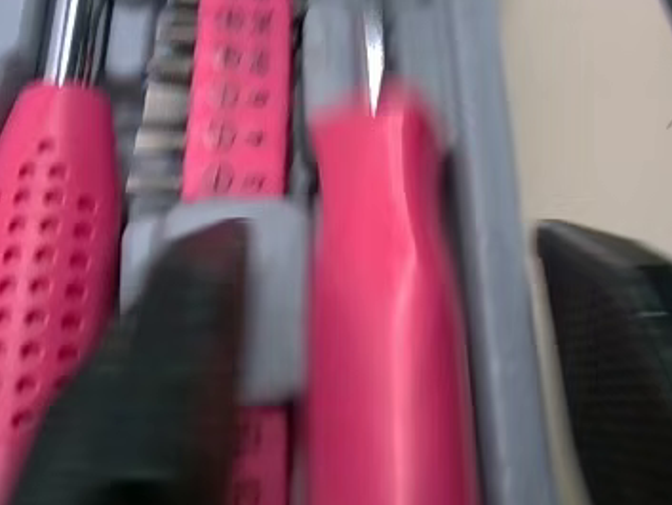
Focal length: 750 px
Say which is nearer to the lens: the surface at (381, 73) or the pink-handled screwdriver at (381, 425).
It's the pink-handled screwdriver at (381, 425).
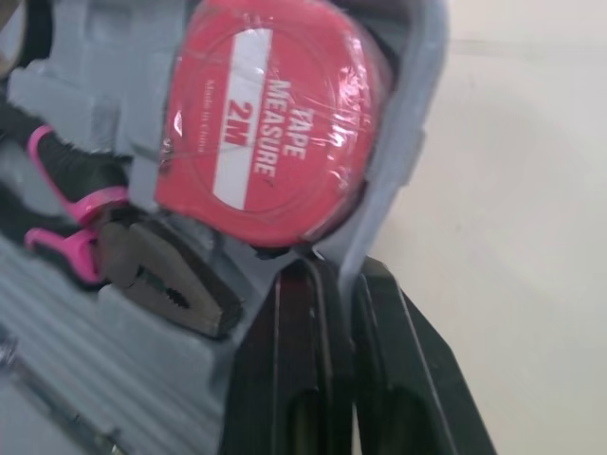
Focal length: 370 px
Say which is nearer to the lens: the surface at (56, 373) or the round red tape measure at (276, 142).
It's the round red tape measure at (276, 142).
